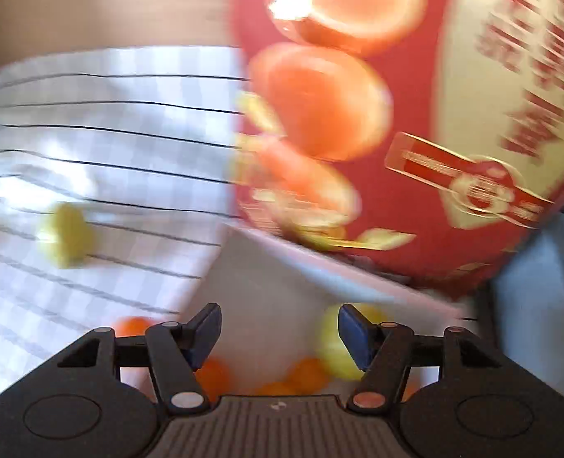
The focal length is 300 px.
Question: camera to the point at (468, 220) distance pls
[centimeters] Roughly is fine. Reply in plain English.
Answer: The point at (468, 220) sits 17 centimeters from the camera.

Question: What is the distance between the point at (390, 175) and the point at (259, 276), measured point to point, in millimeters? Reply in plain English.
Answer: Measured in 3D, the distance from the point at (390, 175) to the point at (259, 276) is 136 millimeters.

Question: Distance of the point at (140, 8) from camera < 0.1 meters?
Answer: no

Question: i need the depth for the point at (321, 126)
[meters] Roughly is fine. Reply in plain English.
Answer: From the viewpoint of this photo, the point at (321, 126) is 0.17 meters away.

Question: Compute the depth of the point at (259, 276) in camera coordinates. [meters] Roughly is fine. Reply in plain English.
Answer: The point at (259, 276) appears at a camera distance of 0.25 meters.

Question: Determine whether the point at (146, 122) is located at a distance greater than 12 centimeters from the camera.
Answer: yes

